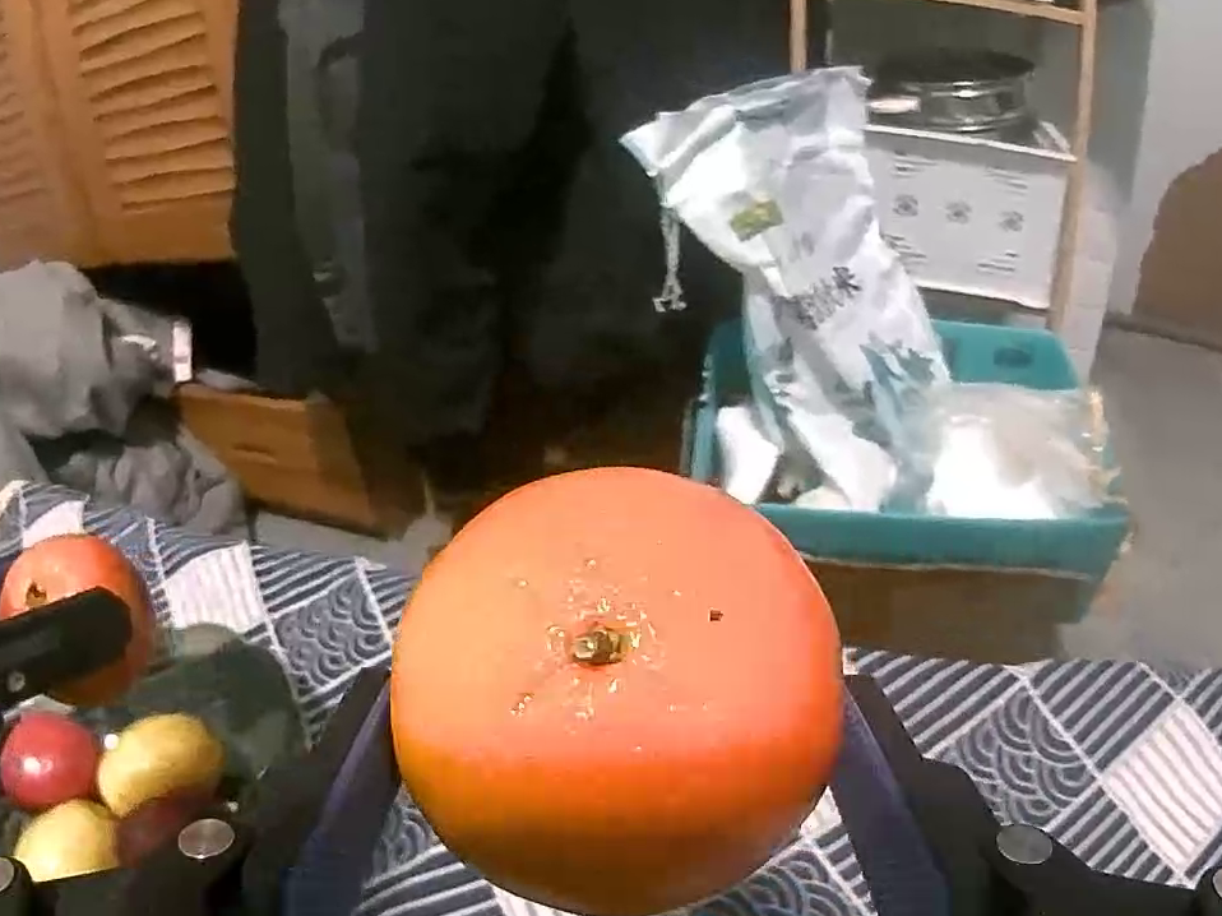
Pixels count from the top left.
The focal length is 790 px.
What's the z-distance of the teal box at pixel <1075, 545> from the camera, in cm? 52.0 centimetres
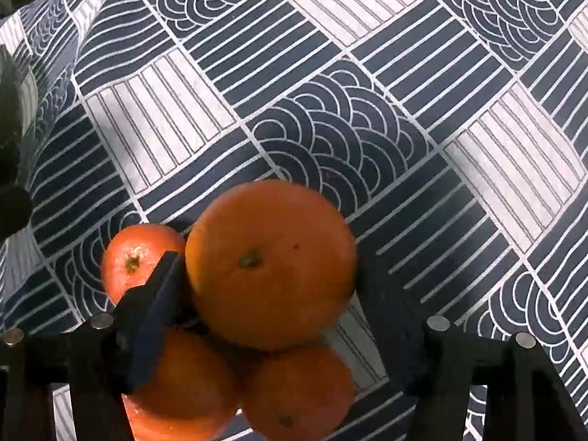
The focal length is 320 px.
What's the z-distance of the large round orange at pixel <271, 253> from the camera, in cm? 9.8 centimetres
